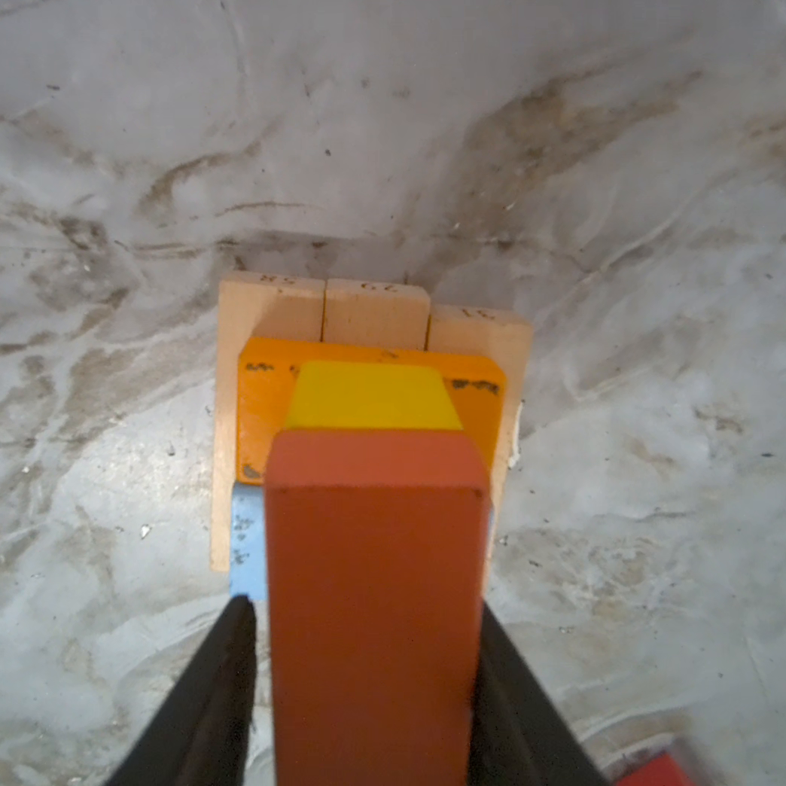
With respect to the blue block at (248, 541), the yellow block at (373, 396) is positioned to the right in the frame.
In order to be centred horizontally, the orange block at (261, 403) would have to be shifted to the right.
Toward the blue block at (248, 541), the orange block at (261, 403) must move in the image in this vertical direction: down.
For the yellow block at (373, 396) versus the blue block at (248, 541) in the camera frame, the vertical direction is up.
